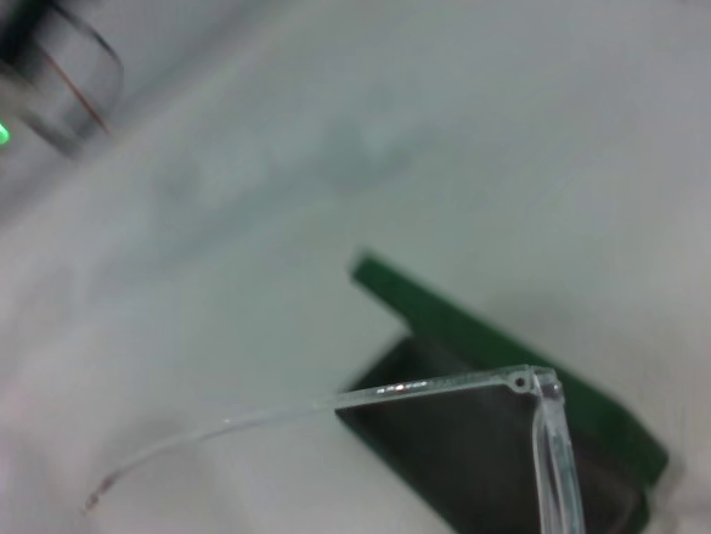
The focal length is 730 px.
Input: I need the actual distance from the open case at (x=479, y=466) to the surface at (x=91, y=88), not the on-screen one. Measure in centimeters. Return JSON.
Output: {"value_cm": 54.2}
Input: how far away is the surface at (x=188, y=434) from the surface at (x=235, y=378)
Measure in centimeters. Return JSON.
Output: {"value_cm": 4.3}
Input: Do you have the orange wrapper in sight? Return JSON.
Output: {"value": false}
